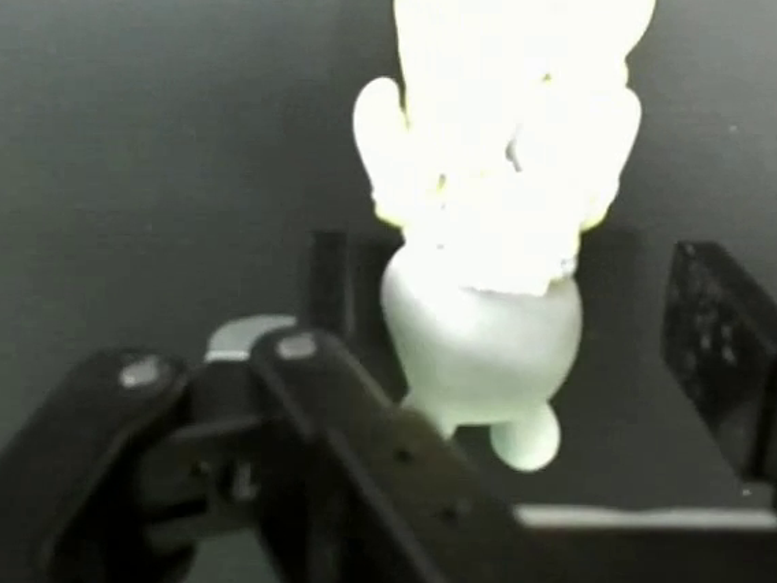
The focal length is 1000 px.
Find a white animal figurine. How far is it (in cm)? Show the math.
Pixel: (494, 148)
Edges: (360, 152), (605, 214)
Span in pixels = sqrt((605 - 360)**2 + (214 - 152)**2) = 253 px
Actual span ~ 4.3 cm
Distance = focal length * actual span / span in pixels = 1000 * 4.3 / 253 = 17.0 cm
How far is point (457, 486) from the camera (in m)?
0.09
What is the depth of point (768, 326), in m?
0.14
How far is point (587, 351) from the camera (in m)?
0.19
